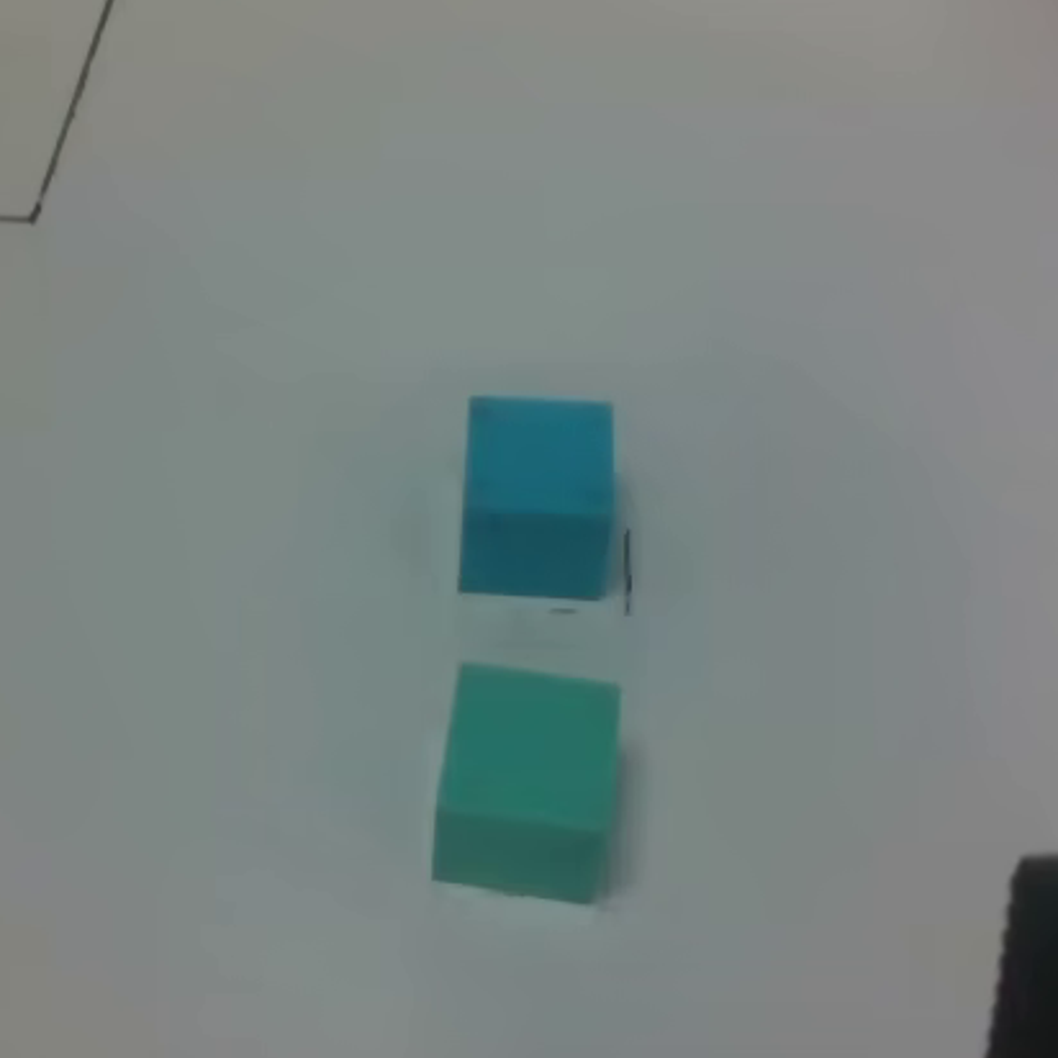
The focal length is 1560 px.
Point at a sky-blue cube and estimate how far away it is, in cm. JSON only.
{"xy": [537, 491], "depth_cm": 41.8}
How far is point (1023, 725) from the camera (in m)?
0.418
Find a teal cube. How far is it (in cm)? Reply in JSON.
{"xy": [530, 781], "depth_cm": 36.5}
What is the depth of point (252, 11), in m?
0.613
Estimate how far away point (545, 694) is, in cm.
37.9
